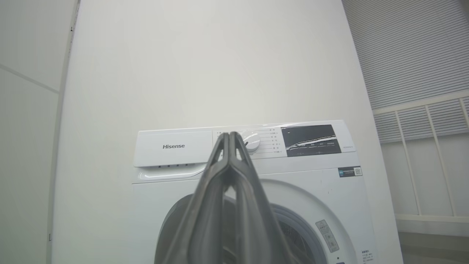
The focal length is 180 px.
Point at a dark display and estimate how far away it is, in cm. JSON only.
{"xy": [310, 140], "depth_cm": 50.0}
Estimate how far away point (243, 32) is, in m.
1.264
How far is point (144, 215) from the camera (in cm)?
41.8
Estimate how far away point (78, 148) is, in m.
1.004
